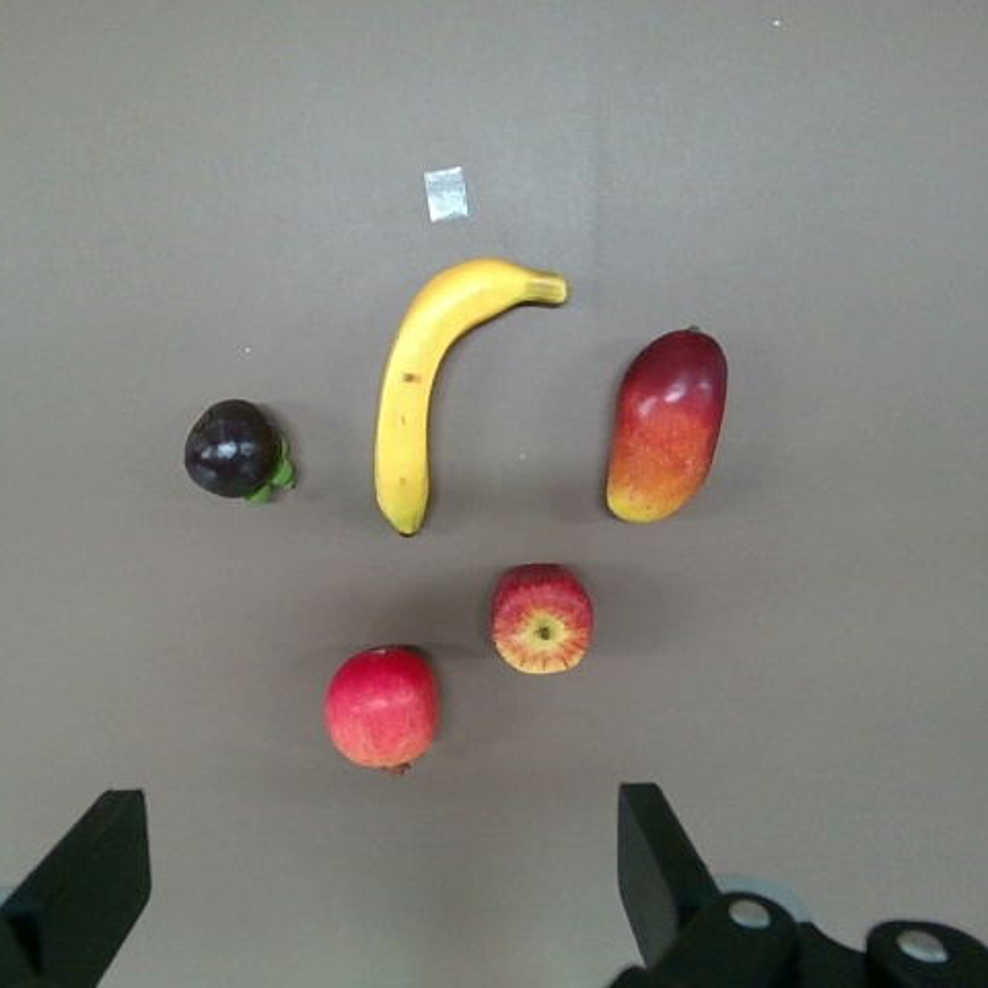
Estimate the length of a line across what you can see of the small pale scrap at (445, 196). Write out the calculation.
Actual size ≈ 3.1 cm
Opposite edges: (441, 169), (450, 220)
Size in the image = √((450 − 441)² + (220 − 169)²) = 52 px
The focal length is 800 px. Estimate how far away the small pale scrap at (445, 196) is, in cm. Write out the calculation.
Depth = focal length × actual size ÷ size in the image = 800 × 3.1 ÷ 52 = 47.7 cm
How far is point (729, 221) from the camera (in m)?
0.490
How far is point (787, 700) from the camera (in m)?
0.556
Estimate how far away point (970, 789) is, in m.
0.561
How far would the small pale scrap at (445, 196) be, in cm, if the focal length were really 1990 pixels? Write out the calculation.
Depth = focal length × actual size ÷ size in the image = 1990 × 3.1 ÷ 52 = 118.6 cm
